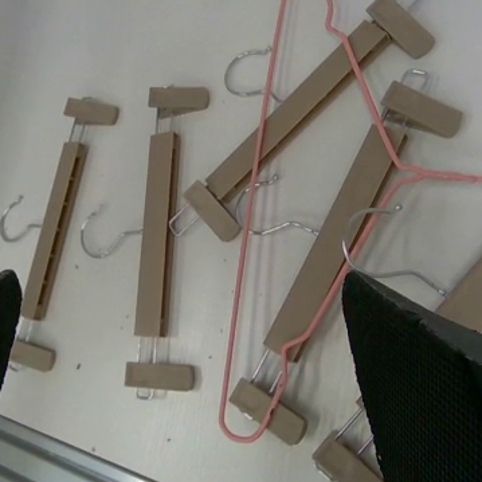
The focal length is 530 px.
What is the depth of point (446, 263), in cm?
36.0
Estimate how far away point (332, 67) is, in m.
0.428
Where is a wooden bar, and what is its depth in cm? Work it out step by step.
Pixel: (67, 176)
Edge pixels: (31, 319), (77, 142)
Apparent size = √((77 - 31)² + (319 - 142)²) = 183 px
Actual size ≈ 18.6 cm
Depth = focal length × actual size / apparent size = 530 × 18.6 / 183 = 53.9 cm
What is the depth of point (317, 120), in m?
0.437
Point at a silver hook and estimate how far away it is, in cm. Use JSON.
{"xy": [369, 210], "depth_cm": 36.1}
